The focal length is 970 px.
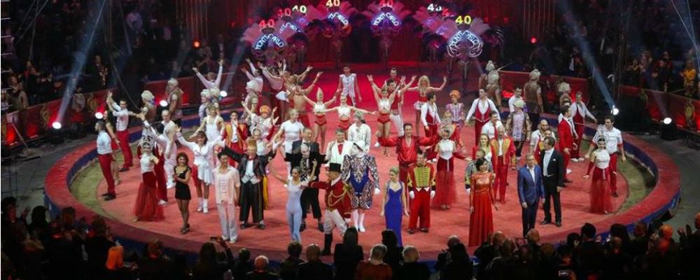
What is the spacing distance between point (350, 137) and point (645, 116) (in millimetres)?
8694

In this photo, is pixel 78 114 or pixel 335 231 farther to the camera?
pixel 78 114

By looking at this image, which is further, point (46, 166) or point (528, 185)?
point (46, 166)

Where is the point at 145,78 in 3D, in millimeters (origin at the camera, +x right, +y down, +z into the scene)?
(-5179, -1555, 24531)

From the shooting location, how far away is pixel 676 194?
15680mm

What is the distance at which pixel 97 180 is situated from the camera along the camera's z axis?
59.5 ft

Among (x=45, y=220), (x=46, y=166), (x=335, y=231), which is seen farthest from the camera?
(x=46, y=166)

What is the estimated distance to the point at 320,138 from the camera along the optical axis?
20.1 metres

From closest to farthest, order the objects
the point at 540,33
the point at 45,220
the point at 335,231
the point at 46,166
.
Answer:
1. the point at 45,220
2. the point at 335,231
3. the point at 46,166
4. the point at 540,33

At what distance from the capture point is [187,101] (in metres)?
25.1

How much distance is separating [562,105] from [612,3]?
11021 millimetres

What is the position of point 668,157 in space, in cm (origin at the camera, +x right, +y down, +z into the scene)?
(600, 32, 1823)

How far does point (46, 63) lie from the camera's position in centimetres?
2336

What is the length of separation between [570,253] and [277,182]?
26.9 feet

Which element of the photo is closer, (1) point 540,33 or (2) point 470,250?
(2) point 470,250

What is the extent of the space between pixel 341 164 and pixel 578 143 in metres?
6.31

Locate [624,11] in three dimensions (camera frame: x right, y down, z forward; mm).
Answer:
(6397, -2991, 22500)

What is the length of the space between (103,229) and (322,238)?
13.9ft

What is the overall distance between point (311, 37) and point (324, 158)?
14.9 meters

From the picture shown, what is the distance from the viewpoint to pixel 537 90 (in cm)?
1984

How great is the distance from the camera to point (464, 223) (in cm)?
1490

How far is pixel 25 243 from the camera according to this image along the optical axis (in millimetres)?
10047

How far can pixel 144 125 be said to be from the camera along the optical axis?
15.7 metres
